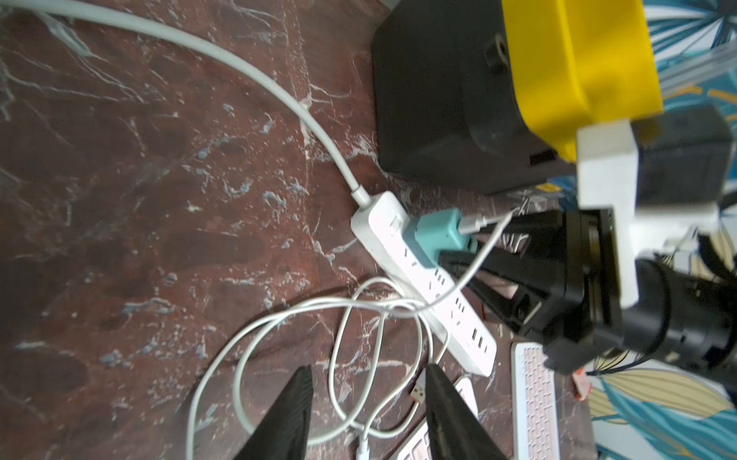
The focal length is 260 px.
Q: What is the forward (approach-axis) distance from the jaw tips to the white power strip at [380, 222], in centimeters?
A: 12.8
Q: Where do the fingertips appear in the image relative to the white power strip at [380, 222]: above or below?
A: below
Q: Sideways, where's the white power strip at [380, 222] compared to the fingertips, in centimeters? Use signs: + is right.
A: +1.0
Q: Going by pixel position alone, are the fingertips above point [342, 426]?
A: yes
